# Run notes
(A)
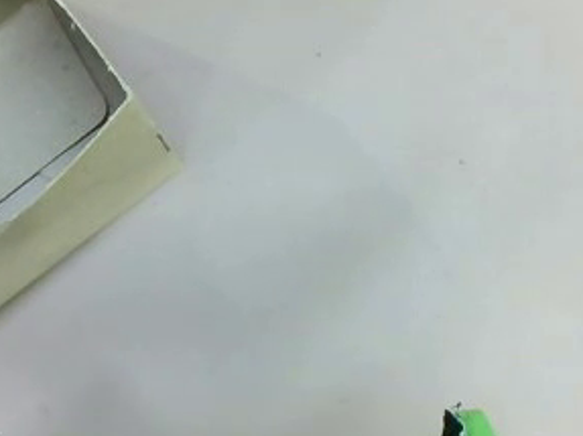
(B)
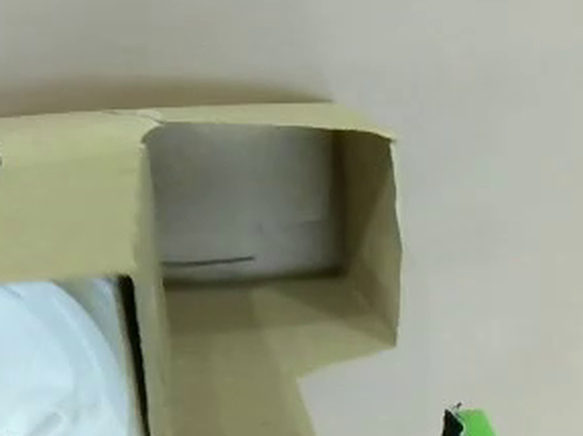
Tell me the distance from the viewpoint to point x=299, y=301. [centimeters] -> roughly 32.8 centimetres
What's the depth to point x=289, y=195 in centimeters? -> roughly 34.4 centimetres
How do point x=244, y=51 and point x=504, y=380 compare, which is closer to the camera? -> point x=244, y=51
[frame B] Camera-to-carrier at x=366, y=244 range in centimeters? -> roughly 31.5 centimetres
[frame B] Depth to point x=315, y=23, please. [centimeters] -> roughly 32.7 centimetres
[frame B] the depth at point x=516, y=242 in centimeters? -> roughly 37.3 centimetres
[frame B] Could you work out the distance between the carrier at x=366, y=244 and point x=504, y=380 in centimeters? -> roughly 14.0 centimetres
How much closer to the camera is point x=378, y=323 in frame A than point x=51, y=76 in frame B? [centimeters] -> 7.5 centimetres
